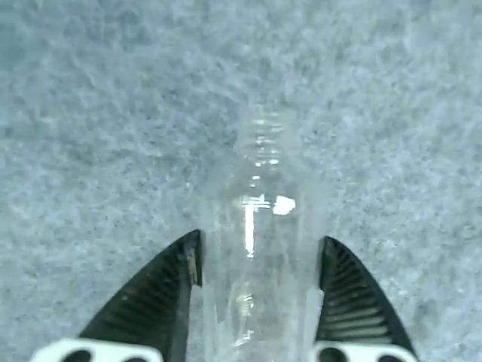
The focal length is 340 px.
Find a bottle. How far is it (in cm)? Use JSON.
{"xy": [263, 222], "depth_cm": 12.4}
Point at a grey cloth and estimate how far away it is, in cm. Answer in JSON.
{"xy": [124, 92], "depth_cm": 11.5}
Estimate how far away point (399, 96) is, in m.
0.116
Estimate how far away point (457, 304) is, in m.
0.148
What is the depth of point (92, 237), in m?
0.136
